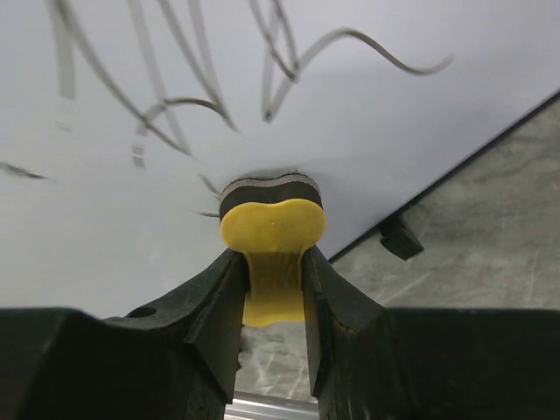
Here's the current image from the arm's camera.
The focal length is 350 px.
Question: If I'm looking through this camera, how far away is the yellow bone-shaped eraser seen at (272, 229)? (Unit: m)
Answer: 0.118 metres

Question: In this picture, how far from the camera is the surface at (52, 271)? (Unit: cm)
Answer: 14.4 centimetres

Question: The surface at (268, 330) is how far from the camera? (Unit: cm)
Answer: 24.4 centimetres

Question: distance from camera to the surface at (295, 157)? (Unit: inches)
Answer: 5.6 inches

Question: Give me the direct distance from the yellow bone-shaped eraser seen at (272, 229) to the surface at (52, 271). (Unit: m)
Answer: 0.100 metres

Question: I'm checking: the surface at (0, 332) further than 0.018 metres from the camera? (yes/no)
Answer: yes

